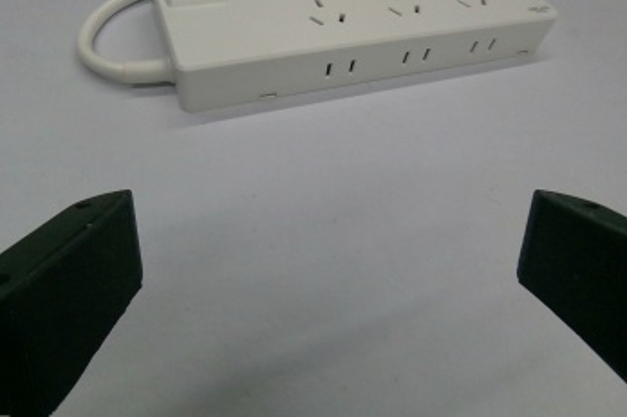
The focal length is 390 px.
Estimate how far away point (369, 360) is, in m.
0.132
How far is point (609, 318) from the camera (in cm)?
7.3
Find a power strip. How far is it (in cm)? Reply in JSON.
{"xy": [346, 38], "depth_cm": 18.5}
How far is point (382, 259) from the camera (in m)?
0.153
